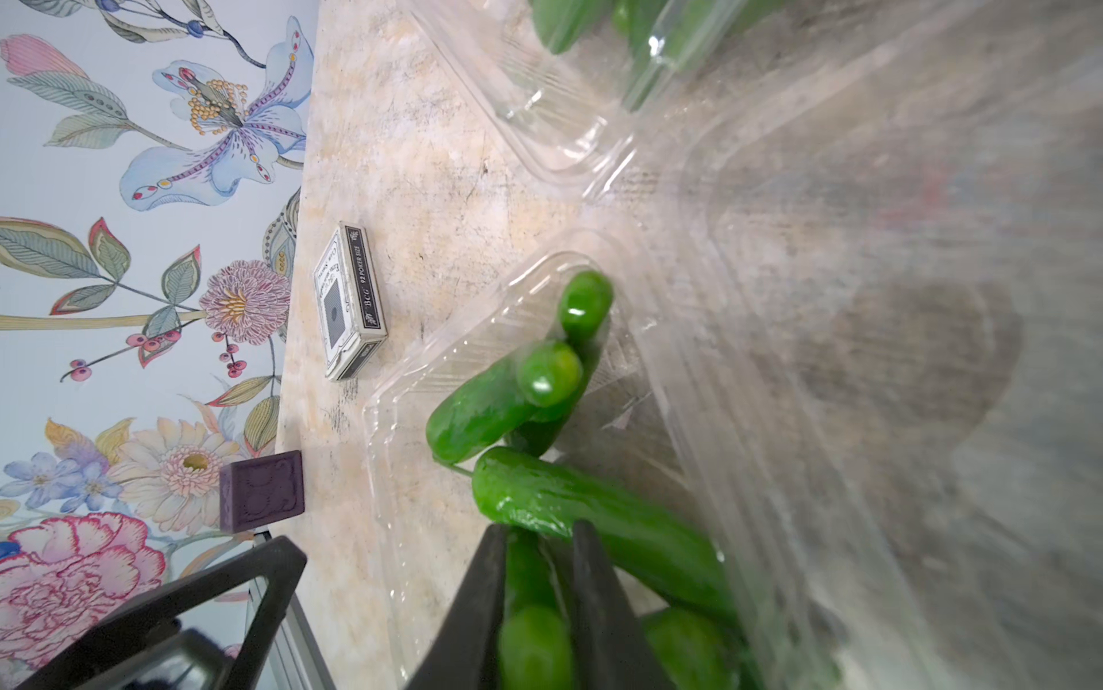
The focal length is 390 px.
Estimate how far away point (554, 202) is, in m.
0.164
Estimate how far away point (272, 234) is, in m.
0.445
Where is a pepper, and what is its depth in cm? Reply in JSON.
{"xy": [530, 494], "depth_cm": 10.9}
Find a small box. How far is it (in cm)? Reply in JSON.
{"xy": [346, 288], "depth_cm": 25.7}
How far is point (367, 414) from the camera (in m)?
0.274
